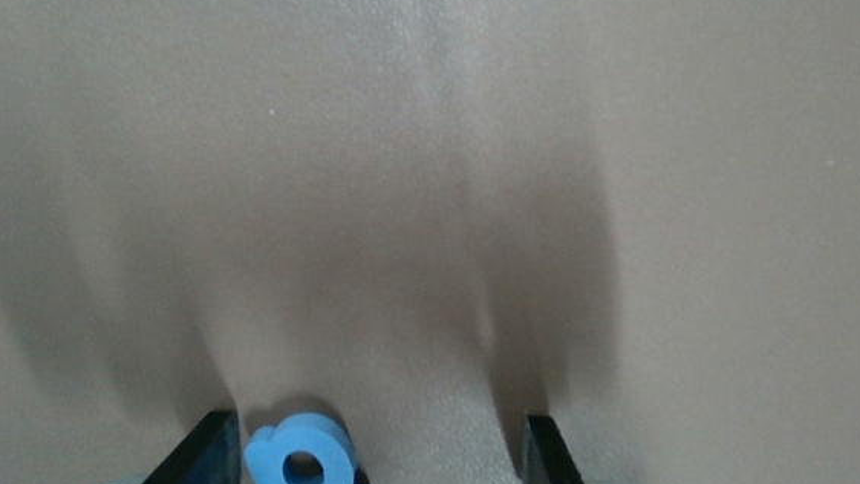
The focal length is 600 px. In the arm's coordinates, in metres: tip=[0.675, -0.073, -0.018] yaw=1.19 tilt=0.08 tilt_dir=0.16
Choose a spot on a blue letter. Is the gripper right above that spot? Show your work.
Blue letter: at (305, 474)
Going straight down, the gripper lands at: (382, 452)
Offset right in the image ≈ -0.019 m
Offset up in the image ≈ 0.003 m
Image right, in the arm's axes = (cos(yaw), sin(yaw)) = (cos(1.19), sin(1.19)) = (0.372, 0.928)
Image up, in the arm's axes = (-sin(yaw), cos(yaw)) = (-0.928, 0.372)
Move = offset right · image right + offset up · image up = -0.019 · (0.372, 0.928) + 0.003 · (-0.928, 0.372) = (-0.010, -0.017) m
New position = tip + move = (0.675, -0.073) + (-0.010, -0.017) = (0.665, -0.090) m
Distance to move = √((-0.010)² + (-0.017)²) = 0.01972 m
Lined up (within 0.02 m)? 0.01972 < 0.02, so yes
